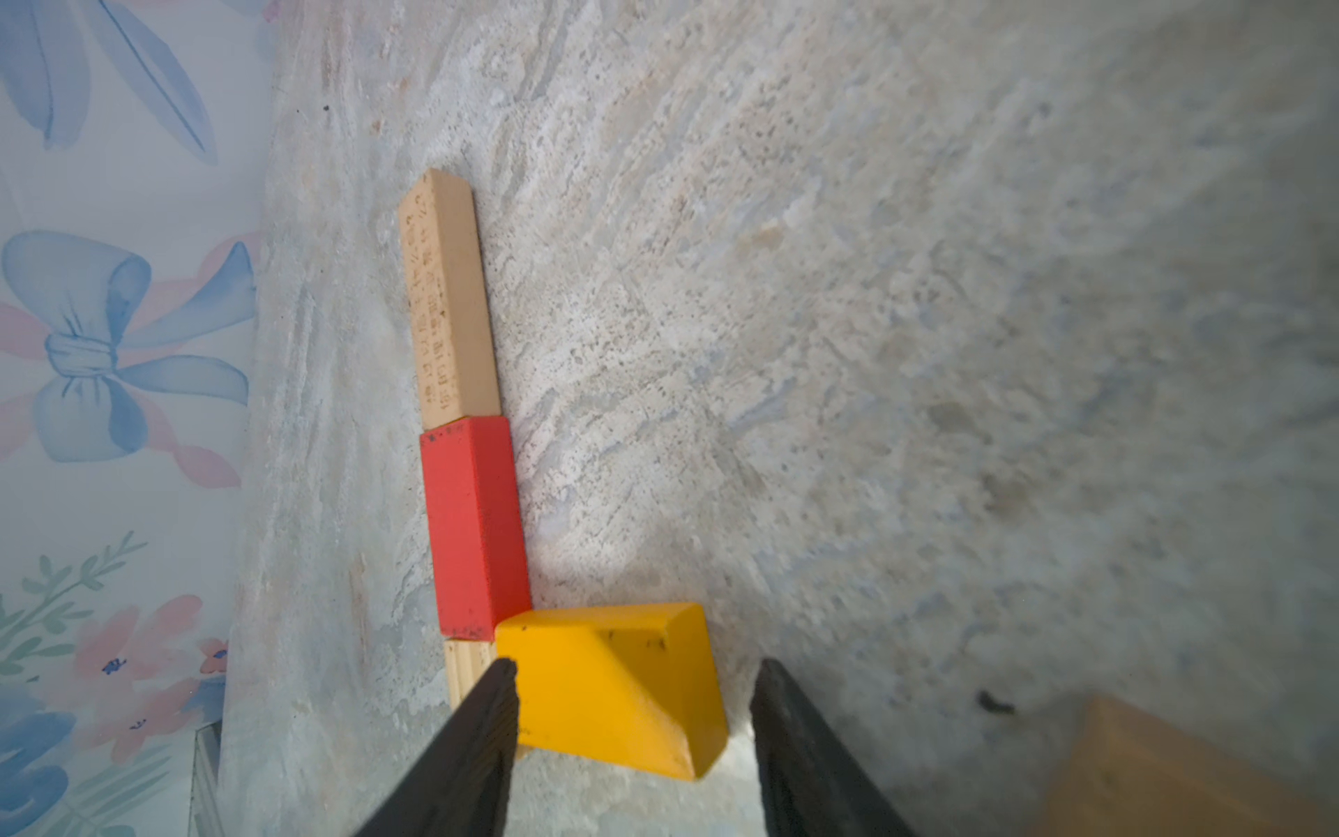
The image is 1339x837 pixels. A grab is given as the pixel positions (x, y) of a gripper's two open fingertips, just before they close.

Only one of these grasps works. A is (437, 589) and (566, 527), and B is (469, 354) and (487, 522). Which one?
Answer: A

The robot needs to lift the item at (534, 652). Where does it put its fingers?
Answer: [[555, 559], [581, 778]]

